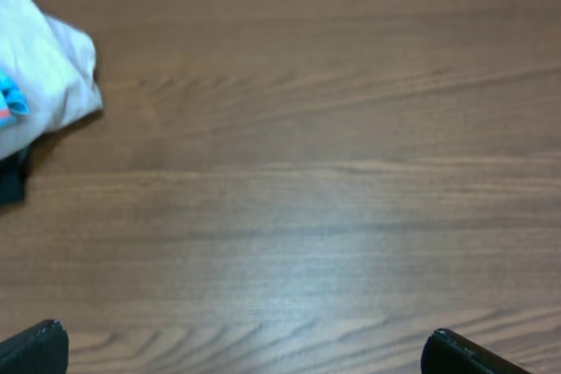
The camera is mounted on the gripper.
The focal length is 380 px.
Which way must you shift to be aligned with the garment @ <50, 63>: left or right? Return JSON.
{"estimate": "left"}
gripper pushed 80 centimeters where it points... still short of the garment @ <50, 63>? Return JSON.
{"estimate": false}
